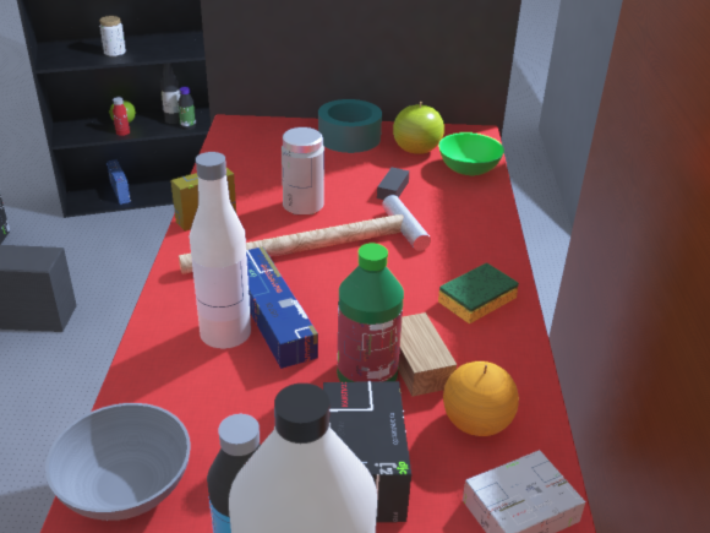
| the hammer at column 342, row 234 distance from viewpoint | 1.092 m |
| the box at column 278, row 313 distance from viewpoint | 0.922 m |
| the spot at column 296, row 206 distance to camera | 1.150 m |
| estimated 3D distance, the box at column 278, row 313 to the bowl at column 470, row 152 | 0.541 m |
